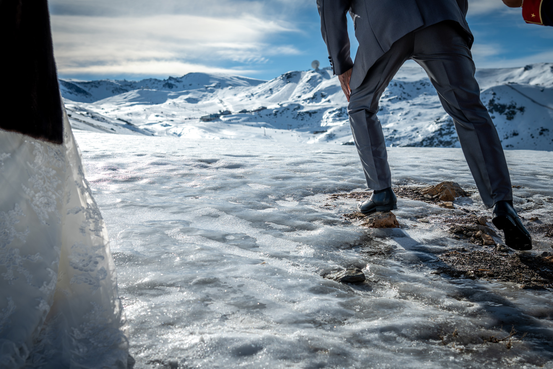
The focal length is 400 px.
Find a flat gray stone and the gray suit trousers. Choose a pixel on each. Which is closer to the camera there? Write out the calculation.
Flat gray stone: pixel (347, 275), depth ~ 133.3 cm
Gray suit trousers: pixel (454, 99), depth ~ 167.0 cm
Depths: 133.3 < 167.0
Closer: flat gray stone
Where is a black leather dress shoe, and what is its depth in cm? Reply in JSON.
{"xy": [511, 226], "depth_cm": 154.3}
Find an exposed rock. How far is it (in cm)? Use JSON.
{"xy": [444, 191], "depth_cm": 234.1}
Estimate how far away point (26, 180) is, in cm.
98.8
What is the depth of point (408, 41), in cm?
171.5
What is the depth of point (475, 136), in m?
1.655
